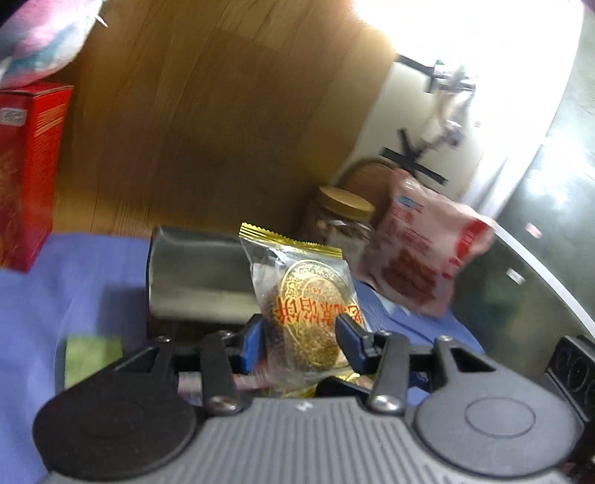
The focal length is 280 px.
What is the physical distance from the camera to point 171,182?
34.0 centimetres

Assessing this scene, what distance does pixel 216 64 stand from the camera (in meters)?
0.259

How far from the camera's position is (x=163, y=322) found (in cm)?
18.0

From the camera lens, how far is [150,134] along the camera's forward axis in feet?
0.935

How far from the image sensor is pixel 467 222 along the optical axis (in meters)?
0.443

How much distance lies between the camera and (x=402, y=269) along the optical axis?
0.482 metres

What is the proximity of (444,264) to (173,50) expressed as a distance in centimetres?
52.9

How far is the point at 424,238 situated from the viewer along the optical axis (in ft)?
1.492

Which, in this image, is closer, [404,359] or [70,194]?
[404,359]

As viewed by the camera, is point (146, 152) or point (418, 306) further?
point (418, 306)

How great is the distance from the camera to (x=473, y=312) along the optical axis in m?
0.587

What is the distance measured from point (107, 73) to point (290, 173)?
0.300 metres

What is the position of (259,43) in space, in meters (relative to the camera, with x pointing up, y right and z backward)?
(0.254, -0.053, -0.258)

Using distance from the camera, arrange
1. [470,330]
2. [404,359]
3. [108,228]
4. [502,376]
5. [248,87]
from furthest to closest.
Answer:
[470,330], [108,228], [248,87], [404,359], [502,376]

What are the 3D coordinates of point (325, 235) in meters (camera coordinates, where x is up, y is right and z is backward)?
(0.028, 0.030, -0.392)

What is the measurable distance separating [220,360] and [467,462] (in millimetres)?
73

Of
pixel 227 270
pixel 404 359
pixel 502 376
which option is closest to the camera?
pixel 502 376

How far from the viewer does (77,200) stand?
0.281m

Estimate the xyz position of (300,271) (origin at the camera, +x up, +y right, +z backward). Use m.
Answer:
(-0.010, -0.002, -0.163)

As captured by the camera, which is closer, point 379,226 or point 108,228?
point 108,228

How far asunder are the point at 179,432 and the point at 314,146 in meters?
0.389

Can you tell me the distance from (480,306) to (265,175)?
22.71 inches

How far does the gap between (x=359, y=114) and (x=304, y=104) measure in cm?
8.9
